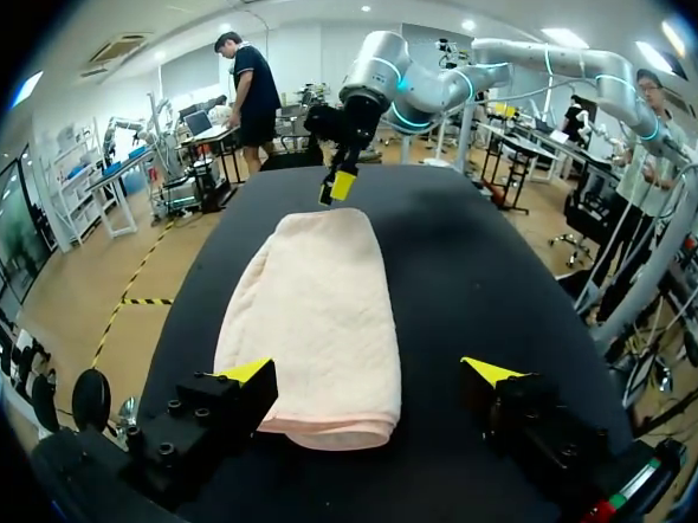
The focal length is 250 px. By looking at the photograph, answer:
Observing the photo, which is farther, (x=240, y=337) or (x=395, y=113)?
(x=395, y=113)

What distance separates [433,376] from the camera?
9.89 inches

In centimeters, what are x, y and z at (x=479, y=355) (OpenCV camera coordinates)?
(16.1, 11.7, 26.5)

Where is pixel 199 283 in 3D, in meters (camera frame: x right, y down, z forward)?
(-0.251, 0.035, 0.366)

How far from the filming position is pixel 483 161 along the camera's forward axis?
2981 millimetres

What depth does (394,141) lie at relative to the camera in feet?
10.96

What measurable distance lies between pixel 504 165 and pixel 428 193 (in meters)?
3.26

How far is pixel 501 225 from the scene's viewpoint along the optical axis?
493mm

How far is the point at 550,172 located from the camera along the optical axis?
2.66 metres

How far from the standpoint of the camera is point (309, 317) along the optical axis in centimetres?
29.9

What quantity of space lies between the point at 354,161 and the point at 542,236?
2.19m

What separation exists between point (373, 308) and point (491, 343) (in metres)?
0.17

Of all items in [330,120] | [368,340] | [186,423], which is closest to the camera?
[186,423]

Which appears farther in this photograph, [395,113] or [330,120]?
[395,113]

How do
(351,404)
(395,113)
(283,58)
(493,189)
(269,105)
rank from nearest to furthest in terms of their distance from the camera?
(351,404) → (395,113) → (269,105) → (493,189) → (283,58)

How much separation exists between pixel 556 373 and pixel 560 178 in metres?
4.53

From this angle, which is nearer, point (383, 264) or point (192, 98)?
point (383, 264)

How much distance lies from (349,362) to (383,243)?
0.807 feet

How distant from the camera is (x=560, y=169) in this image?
2844 millimetres

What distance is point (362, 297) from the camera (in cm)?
31.5

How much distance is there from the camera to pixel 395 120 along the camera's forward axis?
1.474ft

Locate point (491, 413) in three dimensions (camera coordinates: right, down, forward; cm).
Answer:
(4.9, 5.3, 6.5)

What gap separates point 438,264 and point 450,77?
0.40 m
